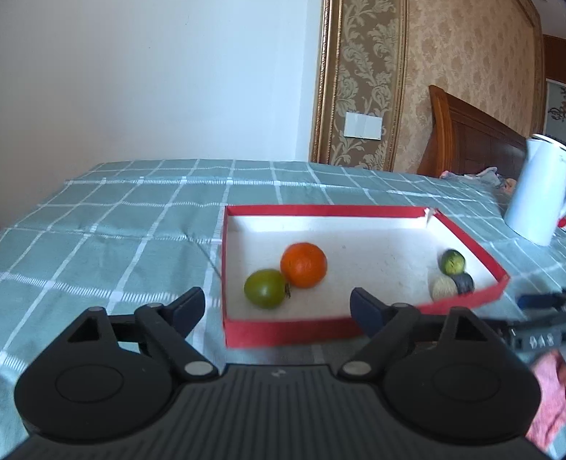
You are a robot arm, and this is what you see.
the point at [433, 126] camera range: 109.2 centimeters.
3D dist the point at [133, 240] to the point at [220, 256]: 11.5 centimeters.
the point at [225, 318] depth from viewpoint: 16.6 centimeters.
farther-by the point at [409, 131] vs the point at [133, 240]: 76.6 centimeters.
